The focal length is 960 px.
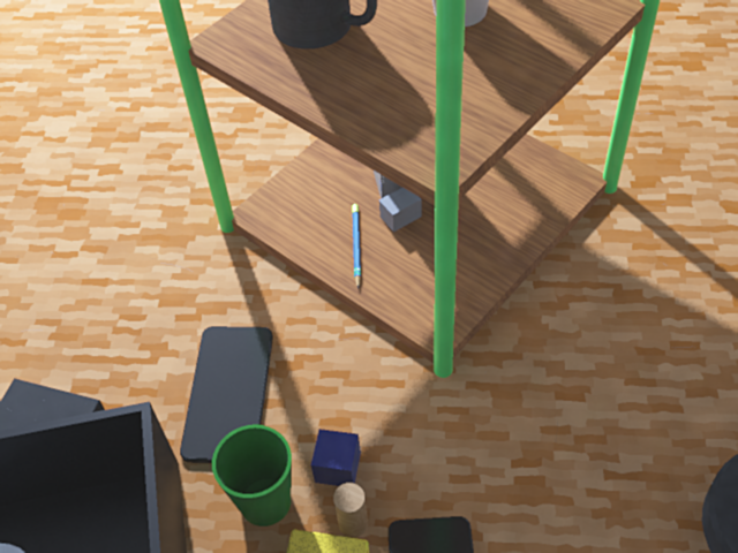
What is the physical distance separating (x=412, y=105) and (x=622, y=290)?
33.9 cm

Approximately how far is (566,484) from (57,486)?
1.551ft

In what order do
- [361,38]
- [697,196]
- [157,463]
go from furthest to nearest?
[697,196], [361,38], [157,463]

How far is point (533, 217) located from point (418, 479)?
332 millimetres

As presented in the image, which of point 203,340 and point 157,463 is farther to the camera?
point 203,340

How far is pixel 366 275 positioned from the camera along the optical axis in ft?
3.348

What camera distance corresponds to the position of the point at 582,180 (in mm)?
1087

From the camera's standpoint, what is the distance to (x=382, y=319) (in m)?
0.985

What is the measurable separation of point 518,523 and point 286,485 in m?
0.213

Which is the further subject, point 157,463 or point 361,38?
point 361,38

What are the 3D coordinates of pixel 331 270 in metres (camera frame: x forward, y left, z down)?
(1.028, 0.040, -0.007)

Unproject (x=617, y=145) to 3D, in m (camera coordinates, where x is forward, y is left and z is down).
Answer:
(1.035, -0.268, -0.141)

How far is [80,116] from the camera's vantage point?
47.97 inches

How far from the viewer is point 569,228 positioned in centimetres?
106.0

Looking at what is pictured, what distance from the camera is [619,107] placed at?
99.7 centimetres

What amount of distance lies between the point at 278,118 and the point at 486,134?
1.503 feet

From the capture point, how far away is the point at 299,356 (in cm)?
98.4

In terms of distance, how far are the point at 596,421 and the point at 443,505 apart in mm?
172

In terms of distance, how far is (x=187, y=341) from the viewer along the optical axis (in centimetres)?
100.2

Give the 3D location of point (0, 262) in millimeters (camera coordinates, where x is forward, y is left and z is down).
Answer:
(1080, 415, -16)

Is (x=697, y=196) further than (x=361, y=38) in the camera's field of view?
Yes

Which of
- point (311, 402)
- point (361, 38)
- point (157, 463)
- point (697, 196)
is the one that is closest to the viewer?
point (157, 463)

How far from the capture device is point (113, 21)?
1.333 m
